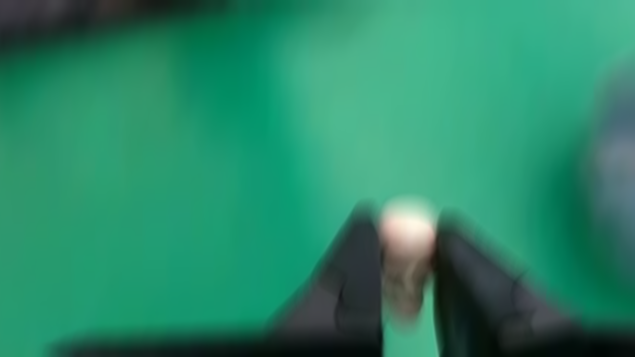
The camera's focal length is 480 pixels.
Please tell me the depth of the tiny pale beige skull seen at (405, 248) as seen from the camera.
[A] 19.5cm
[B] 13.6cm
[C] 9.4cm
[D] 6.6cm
C
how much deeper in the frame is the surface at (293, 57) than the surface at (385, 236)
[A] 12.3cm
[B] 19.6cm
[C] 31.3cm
B
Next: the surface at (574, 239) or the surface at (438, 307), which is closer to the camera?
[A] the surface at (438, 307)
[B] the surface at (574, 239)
A
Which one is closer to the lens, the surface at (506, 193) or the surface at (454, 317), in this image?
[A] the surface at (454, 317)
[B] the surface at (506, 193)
A
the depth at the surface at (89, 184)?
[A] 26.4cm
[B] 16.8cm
A
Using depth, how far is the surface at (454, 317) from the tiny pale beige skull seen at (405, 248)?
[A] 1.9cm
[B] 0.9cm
A
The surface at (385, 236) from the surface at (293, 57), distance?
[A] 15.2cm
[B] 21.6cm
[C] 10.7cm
B
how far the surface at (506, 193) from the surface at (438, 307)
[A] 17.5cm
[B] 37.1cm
A
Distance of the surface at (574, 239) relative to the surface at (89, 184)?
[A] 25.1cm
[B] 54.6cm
A
